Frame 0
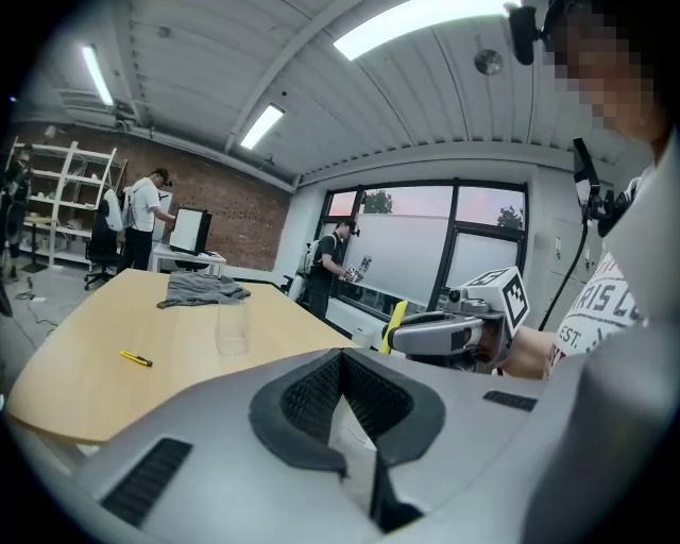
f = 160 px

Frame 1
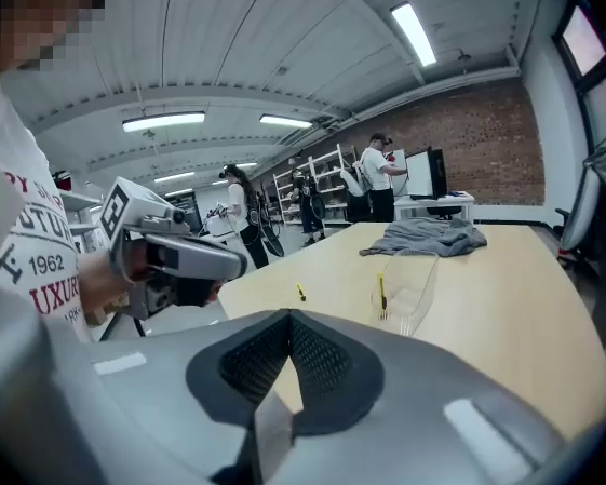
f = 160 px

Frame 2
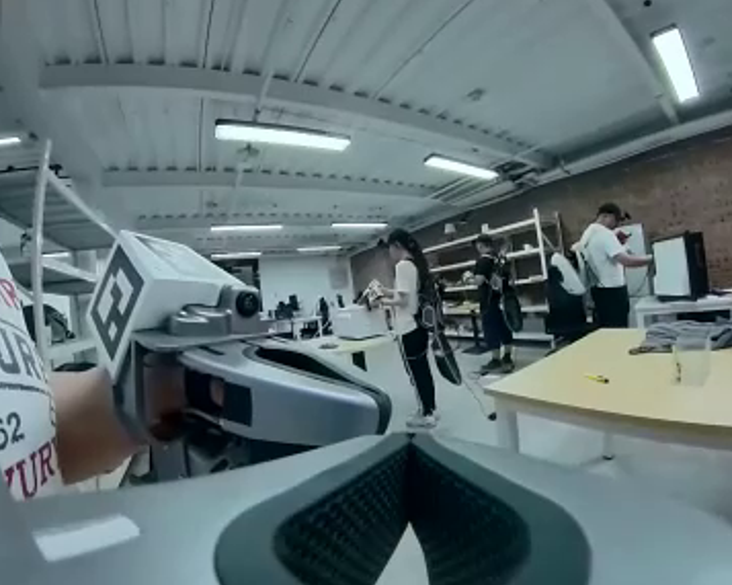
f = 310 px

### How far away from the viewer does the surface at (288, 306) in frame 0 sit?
Approximately 3.0ft.

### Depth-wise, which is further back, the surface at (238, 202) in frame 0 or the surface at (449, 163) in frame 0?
The surface at (238, 202) in frame 0.

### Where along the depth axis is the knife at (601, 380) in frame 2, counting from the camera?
Approximately 2.5ft.

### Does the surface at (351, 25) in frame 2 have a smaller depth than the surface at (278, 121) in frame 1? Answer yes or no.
Yes.

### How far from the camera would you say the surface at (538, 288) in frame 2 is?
Approximately 14.7ft.

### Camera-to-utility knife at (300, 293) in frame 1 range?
Approximately 1.5ft.

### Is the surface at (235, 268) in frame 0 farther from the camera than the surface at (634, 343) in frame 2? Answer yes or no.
Yes.

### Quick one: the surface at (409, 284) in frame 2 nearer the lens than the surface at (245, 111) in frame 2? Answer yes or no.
Yes.

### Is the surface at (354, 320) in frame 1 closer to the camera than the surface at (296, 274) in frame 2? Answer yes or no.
Yes.

